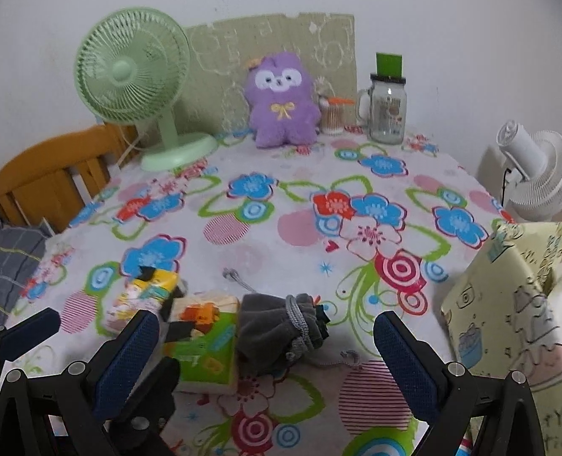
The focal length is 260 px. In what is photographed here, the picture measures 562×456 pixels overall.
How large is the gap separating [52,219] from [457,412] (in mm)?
1109

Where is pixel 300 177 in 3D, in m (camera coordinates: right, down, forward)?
(0.029, -0.075, 0.383)

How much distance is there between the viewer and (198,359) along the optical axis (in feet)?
0.483

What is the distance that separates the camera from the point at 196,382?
13.8 cm

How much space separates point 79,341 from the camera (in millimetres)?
177

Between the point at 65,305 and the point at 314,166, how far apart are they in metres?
0.407

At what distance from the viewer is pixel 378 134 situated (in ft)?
1.556

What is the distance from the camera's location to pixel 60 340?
0.174 meters

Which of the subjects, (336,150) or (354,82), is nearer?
(336,150)

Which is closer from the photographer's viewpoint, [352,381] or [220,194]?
[352,381]

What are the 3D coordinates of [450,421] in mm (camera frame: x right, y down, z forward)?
(46, 50, 43)

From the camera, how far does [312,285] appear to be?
223 mm

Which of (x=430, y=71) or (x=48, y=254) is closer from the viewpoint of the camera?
(x=48, y=254)

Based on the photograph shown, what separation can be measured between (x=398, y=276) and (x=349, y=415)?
0.437 feet

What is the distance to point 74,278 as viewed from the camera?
0.798 ft

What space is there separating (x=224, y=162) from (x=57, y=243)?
1.085ft

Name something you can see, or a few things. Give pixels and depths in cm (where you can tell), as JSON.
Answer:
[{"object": "yellow cartoon pack", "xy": [143, 296], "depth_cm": 19.2}, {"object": "purple plush", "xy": [283, 100], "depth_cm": 45.1}, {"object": "grey drawstring pouch", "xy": [281, 330], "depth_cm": 15.3}, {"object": "pale yellow fabric box", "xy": [529, 330]}, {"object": "green desk fan", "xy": [133, 73], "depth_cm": 30.5}, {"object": "white fan", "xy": [538, 174]}]

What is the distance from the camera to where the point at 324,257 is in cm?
24.8
